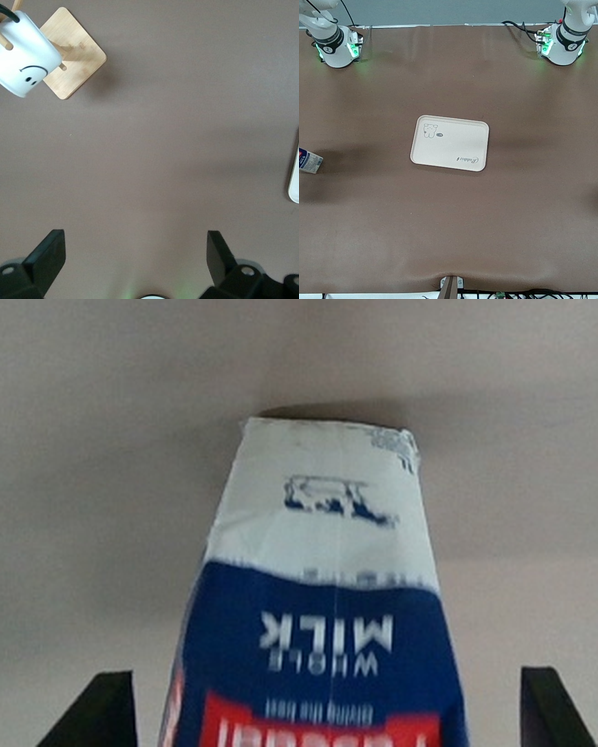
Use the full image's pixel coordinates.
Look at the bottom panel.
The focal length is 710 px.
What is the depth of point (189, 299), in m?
0.283
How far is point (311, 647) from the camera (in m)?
0.190
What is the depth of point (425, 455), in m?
0.314
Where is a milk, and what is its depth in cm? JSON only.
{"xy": [324, 610], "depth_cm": 19.9}
